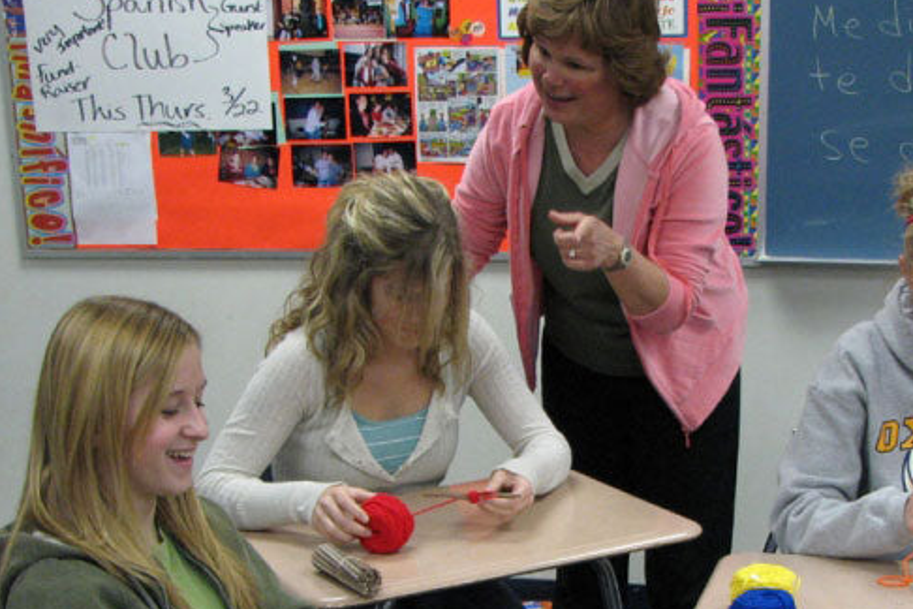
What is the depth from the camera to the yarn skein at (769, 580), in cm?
168.8
